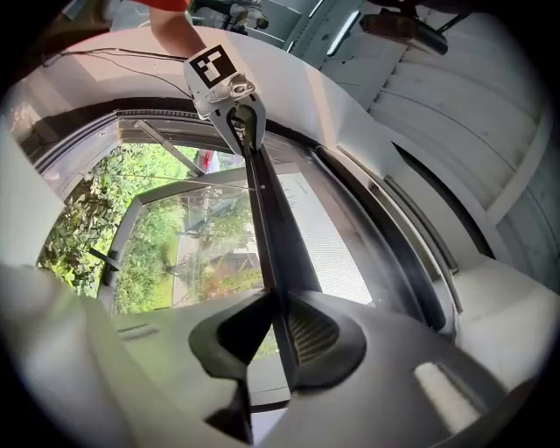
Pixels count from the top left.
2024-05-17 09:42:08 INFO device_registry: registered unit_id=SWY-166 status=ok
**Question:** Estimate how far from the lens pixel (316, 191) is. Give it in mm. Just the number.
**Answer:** 464

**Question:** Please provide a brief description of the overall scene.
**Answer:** A wide-angle view shows dark gripper jaws in the foreground and a long black bar extending away from them towards a pale device bearing a black-and-white square marker. Behind the bar is a dark-framed window, through which green foliage is visible in bright daylight. Pale panelled surfaces appear on the right.

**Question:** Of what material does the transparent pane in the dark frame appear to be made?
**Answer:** Glass

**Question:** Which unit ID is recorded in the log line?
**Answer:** The recorded unit ID is SWY-166.

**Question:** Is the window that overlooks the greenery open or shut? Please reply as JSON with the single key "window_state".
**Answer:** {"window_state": "open"}

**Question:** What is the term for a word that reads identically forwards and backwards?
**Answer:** A palindrome

